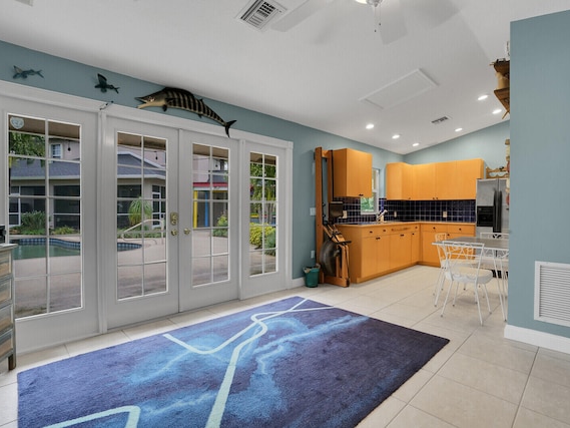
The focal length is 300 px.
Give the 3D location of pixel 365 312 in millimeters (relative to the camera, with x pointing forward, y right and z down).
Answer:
(3456, 908, 1116)

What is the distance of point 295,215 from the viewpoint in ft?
14.7

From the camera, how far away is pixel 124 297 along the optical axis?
9.77ft

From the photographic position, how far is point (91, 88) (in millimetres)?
2648

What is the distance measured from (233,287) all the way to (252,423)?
2251 millimetres

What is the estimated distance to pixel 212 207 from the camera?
3.59 metres

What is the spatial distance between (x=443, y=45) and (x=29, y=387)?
4.48 metres

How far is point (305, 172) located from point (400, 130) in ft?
7.18

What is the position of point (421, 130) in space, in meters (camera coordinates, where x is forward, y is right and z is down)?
(5.70, 2.54, -1.55)

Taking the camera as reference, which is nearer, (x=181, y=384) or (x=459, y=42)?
(x=181, y=384)

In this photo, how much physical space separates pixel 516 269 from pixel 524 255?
0.14 metres

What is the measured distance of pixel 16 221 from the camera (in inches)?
93.4

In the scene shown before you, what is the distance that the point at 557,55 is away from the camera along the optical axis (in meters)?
2.59

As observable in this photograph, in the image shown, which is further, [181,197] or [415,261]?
[415,261]

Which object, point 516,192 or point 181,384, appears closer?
point 181,384

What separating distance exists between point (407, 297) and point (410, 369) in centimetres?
197

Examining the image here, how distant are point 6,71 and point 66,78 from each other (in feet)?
1.26

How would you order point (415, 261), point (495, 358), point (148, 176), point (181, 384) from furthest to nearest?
point (415, 261) > point (148, 176) > point (495, 358) > point (181, 384)

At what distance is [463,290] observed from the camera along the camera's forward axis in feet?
14.5

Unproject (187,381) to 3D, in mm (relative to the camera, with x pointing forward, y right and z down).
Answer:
(2027, -659, 1132)

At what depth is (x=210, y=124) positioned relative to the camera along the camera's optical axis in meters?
3.50

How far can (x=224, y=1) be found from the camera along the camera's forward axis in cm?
214

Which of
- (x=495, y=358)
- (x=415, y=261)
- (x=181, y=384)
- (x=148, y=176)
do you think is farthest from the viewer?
(x=415, y=261)
